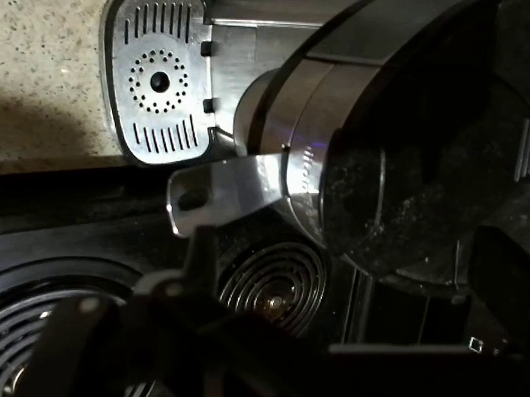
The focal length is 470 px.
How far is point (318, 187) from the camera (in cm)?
17.6
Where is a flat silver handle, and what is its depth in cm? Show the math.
Location: (240, 189)
Endpoints: (217, 161), (237, 219)
Apparent size = √((237 − 217)² + (219 − 161)²) = 61 px
Actual size ≈ 2.5 cm
Distance = focal length × actual size / apparent size = 470 × 2.5 / 61 = 19.3 cm
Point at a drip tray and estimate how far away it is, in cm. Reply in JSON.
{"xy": [160, 111], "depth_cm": 44.3}
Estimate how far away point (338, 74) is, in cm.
19.1
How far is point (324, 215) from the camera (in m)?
0.18
